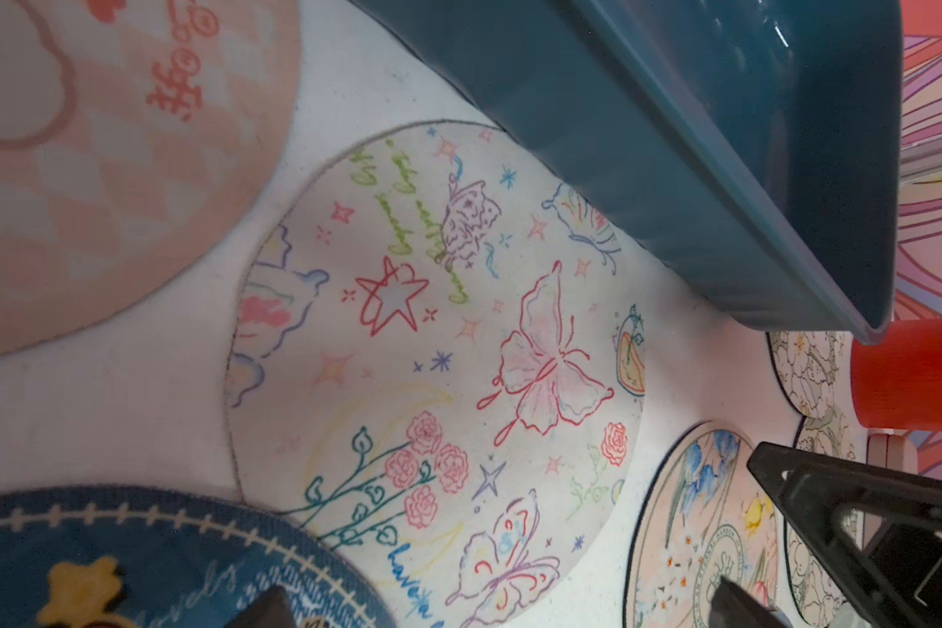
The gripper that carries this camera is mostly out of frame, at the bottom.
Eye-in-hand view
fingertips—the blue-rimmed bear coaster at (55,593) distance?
about 9.4 cm
